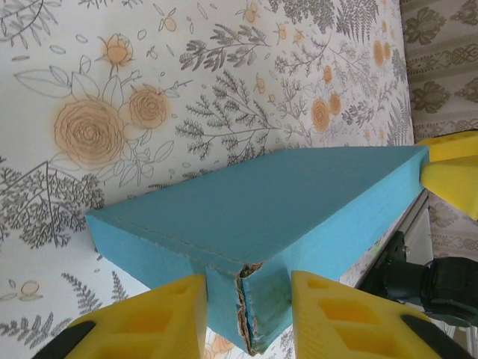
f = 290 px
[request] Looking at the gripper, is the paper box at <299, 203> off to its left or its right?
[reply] right
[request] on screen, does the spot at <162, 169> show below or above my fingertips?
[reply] above
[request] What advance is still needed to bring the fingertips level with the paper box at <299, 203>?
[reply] approx. 46 millimeters
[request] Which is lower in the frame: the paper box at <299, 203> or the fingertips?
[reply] the fingertips
